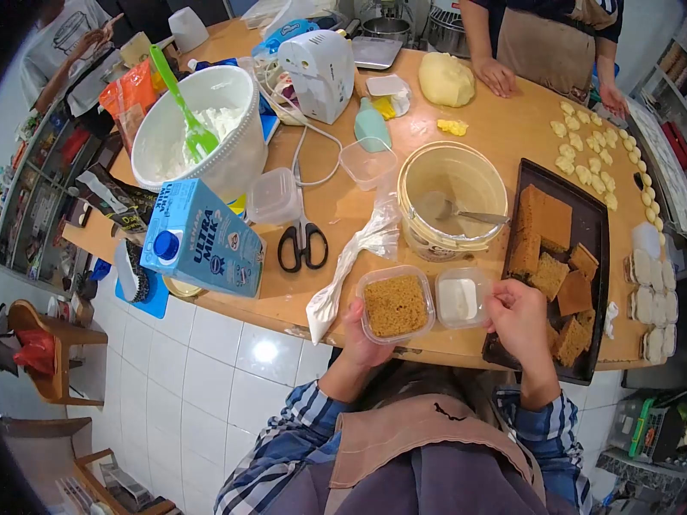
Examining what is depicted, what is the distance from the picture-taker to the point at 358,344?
28.1cm

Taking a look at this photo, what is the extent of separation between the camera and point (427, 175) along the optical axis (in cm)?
34.3

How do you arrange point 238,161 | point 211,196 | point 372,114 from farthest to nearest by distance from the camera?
point 372,114, point 238,161, point 211,196

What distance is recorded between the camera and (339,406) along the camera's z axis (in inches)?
12.60

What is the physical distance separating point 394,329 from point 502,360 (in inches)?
7.64

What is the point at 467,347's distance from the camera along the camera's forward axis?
325 mm

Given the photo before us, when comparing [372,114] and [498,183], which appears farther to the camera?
[372,114]

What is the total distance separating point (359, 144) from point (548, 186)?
35.7cm

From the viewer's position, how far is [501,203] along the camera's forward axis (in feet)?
0.91

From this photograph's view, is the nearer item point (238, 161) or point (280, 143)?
point (238, 161)

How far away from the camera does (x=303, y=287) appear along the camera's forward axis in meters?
0.38

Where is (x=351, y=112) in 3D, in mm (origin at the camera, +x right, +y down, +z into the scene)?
(11, -284, 461)

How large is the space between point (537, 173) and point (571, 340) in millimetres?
300

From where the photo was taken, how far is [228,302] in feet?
1.28

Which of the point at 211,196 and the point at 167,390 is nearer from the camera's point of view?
the point at 211,196

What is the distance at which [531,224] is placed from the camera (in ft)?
1.05

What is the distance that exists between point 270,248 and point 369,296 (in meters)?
0.20

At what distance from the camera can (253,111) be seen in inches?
10.80

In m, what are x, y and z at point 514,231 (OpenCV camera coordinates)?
(0.265, -0.041, 0.347)

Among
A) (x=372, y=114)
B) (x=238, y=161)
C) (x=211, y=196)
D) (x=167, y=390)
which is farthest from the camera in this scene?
(x=167, y=390)

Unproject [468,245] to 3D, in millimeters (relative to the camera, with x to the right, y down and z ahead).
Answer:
(134, -13, 261)

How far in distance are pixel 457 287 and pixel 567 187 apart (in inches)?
12.50

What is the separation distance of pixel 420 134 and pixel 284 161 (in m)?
0.26
